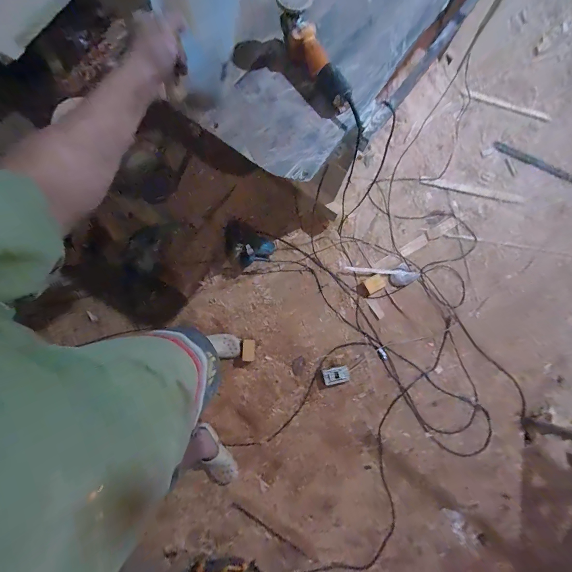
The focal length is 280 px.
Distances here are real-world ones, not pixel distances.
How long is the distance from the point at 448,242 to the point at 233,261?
3.622 ft

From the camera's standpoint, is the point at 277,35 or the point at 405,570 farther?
the point at 405,570

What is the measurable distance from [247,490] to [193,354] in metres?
0.914

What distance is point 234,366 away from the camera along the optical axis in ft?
4.220

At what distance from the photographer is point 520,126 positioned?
1.503 metres

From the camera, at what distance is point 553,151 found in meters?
1.468

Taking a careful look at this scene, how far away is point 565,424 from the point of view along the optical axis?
4.101 feet

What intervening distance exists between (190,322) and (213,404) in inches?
14.97

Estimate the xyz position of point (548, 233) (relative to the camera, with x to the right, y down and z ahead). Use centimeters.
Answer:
(136.4, -27.1, 144.1)

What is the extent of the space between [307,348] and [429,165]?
1.181 metres

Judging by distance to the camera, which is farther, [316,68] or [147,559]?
[147,559]

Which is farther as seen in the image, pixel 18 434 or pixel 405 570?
pixel 405 570

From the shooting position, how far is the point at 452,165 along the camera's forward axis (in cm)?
151.0

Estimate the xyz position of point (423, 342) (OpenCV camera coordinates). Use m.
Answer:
(0.660, 0.272, 1.332)

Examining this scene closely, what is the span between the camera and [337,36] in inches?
29.02

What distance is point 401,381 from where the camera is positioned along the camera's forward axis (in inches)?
51.75

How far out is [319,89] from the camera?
0.700 meters

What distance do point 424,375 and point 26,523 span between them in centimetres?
144.1

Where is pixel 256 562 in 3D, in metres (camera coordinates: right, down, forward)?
(-0.125, 1.158, 1.160)

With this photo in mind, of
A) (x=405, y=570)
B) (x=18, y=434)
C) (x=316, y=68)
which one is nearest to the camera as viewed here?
(x=18, y=434)

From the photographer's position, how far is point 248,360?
4.225 ft

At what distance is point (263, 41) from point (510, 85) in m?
1.699

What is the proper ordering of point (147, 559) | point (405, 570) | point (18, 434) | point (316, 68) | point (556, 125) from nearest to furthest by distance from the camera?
point (18, 434)
point (316, 68)
point (147, 559)
point (405, 570)
point (556, 125)
